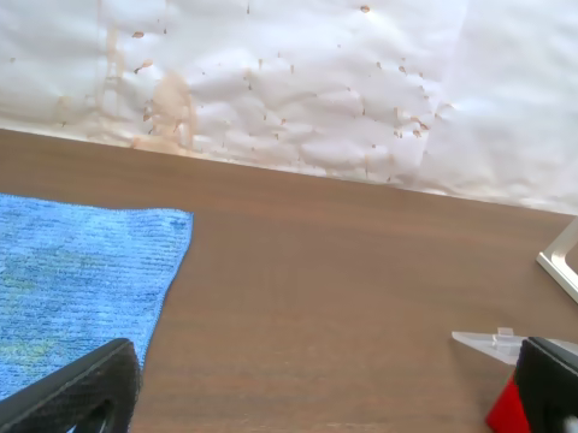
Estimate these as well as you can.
From the viewpoint of this photo, the blue cloth at (59, 270) is 33.5 centimeters away.
The left/right displacement of the blue cloth at (59, 270) relative to the tool tip is 23.7 centimeters left.
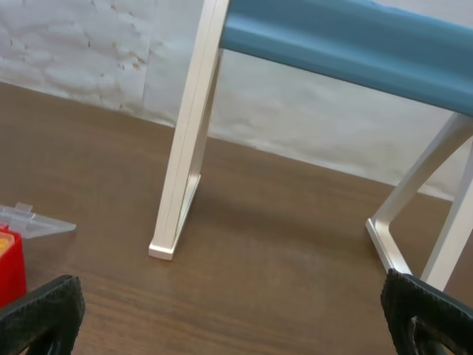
From the viewpoint of this photo, the blue cloth at (358, 40) is 28.3 centimeters away.
The left/right displacement of the blue cloth at (358, 40) relative to the tool tip is 10.4 centimeters right.
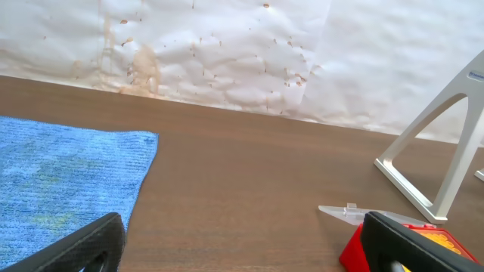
From the viewpoint of this photo, the blue cloth at (74, 169) is 33.5 centimeters away.
The left/right displacement of the blue cloth at (74, 169) relative to the tool tip is 23.7 centimeters left.
